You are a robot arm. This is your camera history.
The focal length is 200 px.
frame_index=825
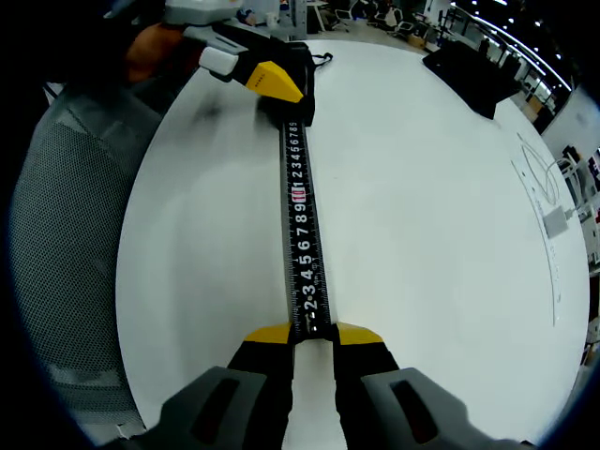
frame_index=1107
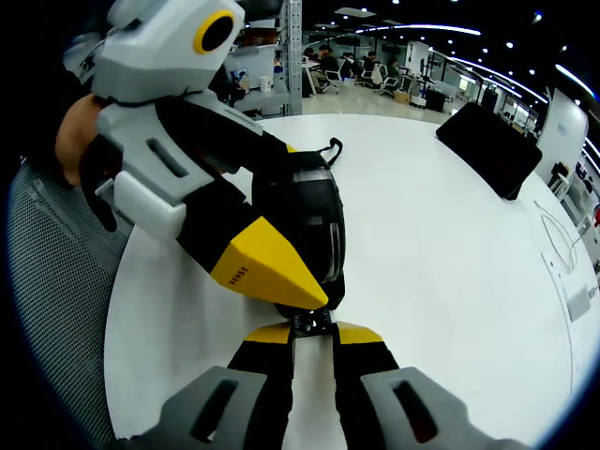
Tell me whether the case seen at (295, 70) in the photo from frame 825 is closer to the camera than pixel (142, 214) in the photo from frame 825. Yes.
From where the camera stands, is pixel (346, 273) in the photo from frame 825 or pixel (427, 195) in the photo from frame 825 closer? Pixel (346, 273) in the photo from frame 825.
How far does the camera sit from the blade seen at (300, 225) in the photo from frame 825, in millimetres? 135 mm.
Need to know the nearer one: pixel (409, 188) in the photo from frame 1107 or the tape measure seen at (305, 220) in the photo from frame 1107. The tape measure seen at (305, 220) in the photo from frame 1107.
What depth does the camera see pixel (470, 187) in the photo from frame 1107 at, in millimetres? 230 mm.
